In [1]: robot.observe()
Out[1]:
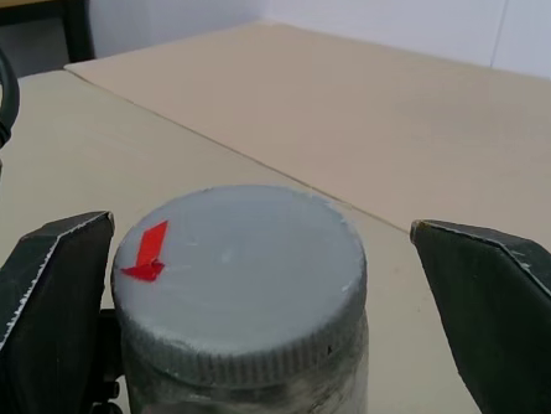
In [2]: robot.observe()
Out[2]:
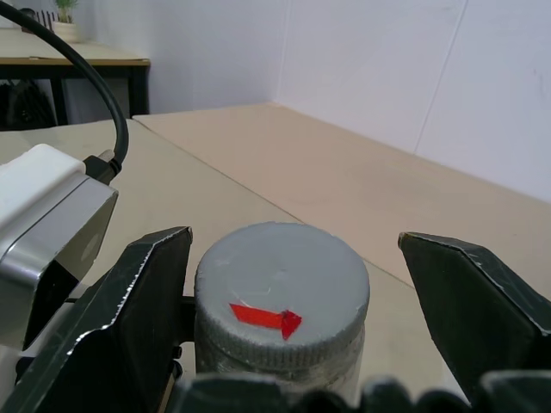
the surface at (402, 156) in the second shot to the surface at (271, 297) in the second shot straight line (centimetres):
66
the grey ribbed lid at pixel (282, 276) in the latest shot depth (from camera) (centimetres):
8
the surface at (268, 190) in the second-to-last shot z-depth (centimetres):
10
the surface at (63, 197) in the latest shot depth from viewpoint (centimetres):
9
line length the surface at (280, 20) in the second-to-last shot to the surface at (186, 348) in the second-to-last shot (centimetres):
81
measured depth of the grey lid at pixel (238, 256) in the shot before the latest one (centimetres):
9
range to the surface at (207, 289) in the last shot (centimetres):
8
